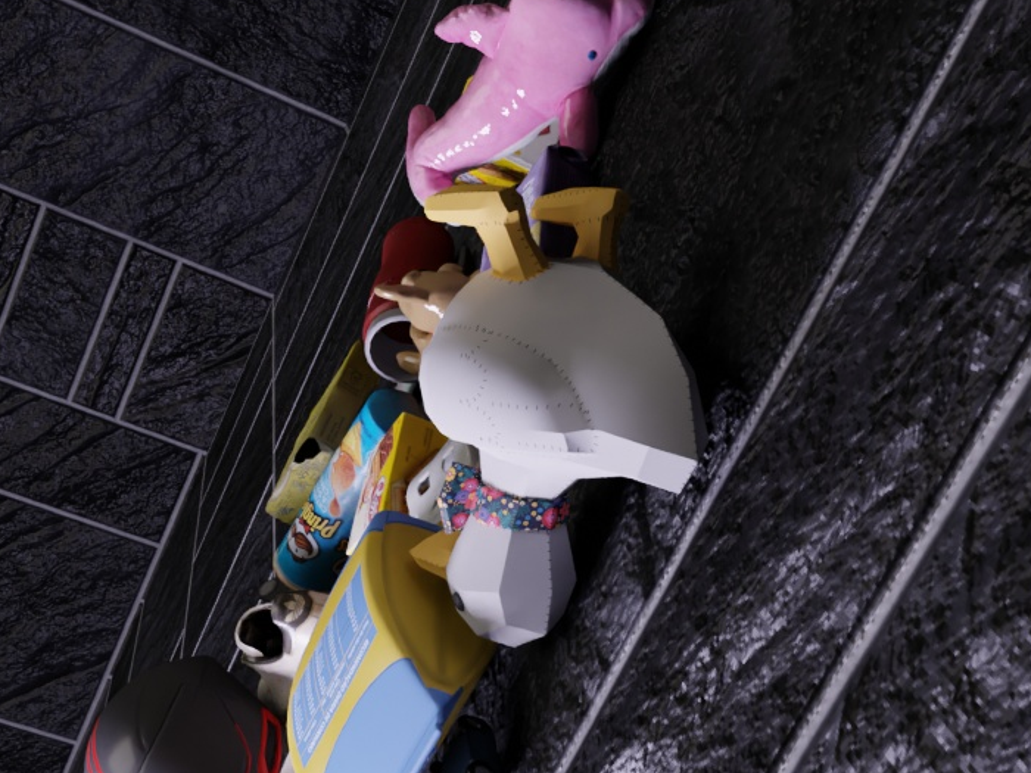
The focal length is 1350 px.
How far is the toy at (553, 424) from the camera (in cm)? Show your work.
Opposite edges: (475, 186), (539, 640)
Physical span parallel to the image plane ≈ 25.7 cm
Span in the image = √((539 − 475)² + (640 − 186)²) = 458 px
Distance from the camera = focal length × physical span ÷ span in the image = 1350 × 25.7 ÷ 458 = 75.8 cm
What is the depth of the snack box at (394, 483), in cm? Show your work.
Opposite edges: (425, 419), (348, 554)
Physical span parallel to the image plane ≈ 12.9 cm
Span in the image = √((425 − 348)² + (554 − 419)²) = 155 px
Distance from the camera = focal length × physical span ÷ span in the image = 1350 × 12.9 ÷ 155 = 112.4 cm
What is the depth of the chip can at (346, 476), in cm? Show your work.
Opposite edges: (392, 388), (293, 589)
Physical span parallel to the image plane ≈ 21.1 cm
Span in the image = √((392 − 293)² + (589 − 388)²) = 224 px
Distance from the camera = focal length × physical span ÷ span in the image = 1350 × 21.1 ÷ 224 = 127.2 cm
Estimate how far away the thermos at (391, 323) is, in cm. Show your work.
Opposite edges: (433, 221), (374, 373)
Physical span parallel to the image plane ≈ 16.2 cm
Span in the image = √((433 − 374)² + (373 − 221)²) = 163 px
Distance from the camera = focal length × physical span ÷ span in the image = 1350 × 16.2 ÷ 163 = 134.2 cm
